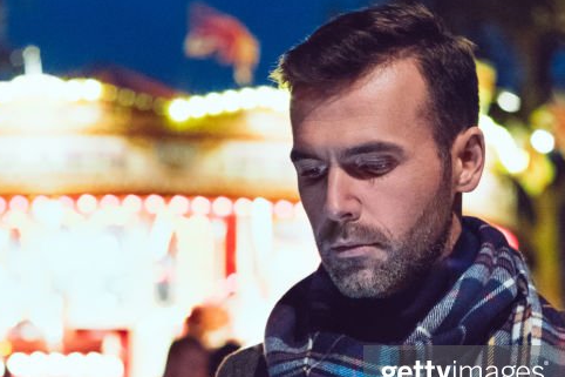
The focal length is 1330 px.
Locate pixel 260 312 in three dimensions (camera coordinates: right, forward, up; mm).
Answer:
(-238, 14502, -1364)

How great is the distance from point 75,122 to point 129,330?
3.48 meters

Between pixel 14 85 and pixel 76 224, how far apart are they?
2.99 meters

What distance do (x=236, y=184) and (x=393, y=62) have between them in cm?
1010

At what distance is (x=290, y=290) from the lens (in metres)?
2.37

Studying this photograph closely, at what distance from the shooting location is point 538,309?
223 centimetres

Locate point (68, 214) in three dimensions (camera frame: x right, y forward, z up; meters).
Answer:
(-2.32, 14.33, -0.28)

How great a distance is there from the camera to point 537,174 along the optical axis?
50.7 ft

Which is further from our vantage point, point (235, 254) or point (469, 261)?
point (235, 254)

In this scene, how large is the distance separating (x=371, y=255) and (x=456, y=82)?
1.12 ft

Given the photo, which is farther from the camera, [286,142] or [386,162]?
[286,142]

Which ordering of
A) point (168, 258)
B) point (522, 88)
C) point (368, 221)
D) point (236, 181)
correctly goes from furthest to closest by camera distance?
point (522, 88) > point (168, 258) > point (236, 181) > point (368, 221)

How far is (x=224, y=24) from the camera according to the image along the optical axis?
1603 cm

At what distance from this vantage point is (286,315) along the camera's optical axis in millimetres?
2299

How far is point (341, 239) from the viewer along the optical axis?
2154 mm

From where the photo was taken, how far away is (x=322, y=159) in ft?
7.22

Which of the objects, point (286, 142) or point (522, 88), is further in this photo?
point (522, 88)

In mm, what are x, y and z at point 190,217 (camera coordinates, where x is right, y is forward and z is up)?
(-1058, 15214, -337)

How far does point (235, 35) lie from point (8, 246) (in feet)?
12.0

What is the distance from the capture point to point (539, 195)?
2611 cm

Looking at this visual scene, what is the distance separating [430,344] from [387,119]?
0.37 metres

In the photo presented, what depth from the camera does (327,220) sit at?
2.16 metres

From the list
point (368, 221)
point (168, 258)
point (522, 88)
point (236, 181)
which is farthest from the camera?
point (522, 88)
